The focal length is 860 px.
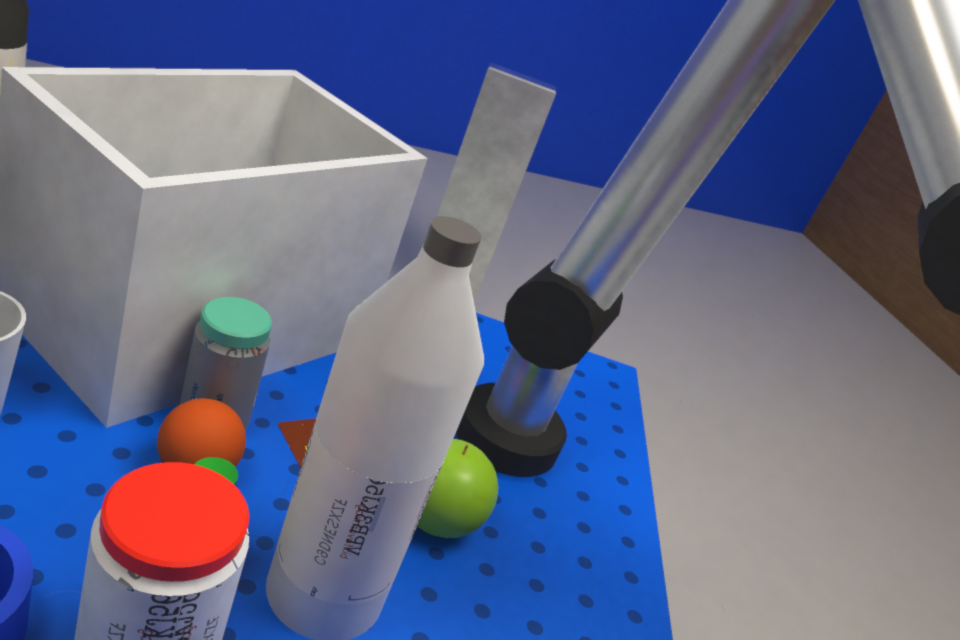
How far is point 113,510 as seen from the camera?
459 mm

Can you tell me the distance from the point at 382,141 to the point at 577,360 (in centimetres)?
28.9

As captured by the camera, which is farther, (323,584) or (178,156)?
(178,156)

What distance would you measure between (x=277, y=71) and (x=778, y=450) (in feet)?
6.17

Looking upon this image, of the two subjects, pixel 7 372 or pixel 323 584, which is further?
pixel 7 372

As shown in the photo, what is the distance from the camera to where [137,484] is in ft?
1.57

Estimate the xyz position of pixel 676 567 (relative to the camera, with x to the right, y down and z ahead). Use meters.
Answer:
(0.411, 0.517, 1.804)

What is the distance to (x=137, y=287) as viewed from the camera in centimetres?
64.3

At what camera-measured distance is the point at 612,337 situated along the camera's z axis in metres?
2.57

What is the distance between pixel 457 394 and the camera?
1.671 feet

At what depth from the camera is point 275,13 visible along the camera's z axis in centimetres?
294.0

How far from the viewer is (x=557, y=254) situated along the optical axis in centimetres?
294.4

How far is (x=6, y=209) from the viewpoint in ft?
2.39

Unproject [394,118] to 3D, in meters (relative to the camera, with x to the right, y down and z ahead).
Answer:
(-0.323, -0.762, 3.264)

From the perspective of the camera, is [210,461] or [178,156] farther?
[178,156]

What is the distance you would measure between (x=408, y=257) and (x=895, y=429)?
1603 mm

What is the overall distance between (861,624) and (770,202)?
247.3cm
